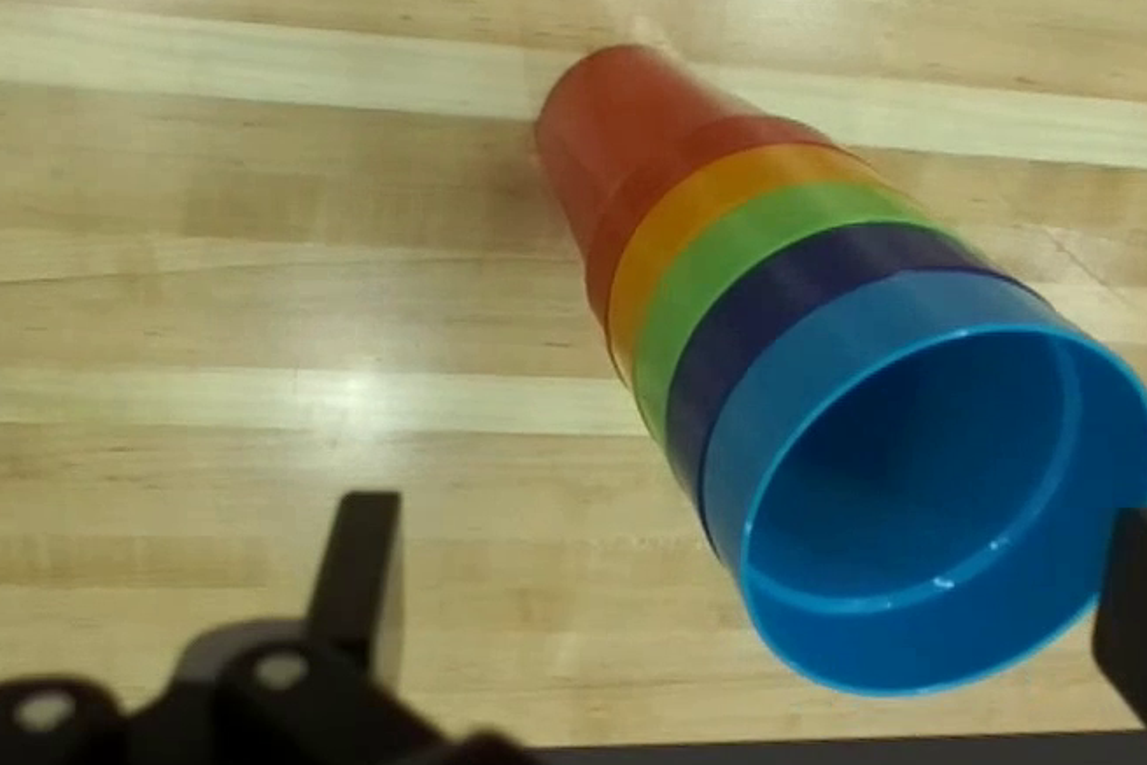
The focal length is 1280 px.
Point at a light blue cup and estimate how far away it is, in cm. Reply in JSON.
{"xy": [932, 456], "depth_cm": 31.9}
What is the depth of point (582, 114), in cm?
41.8
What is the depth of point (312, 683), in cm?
11.4
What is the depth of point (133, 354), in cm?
48.4
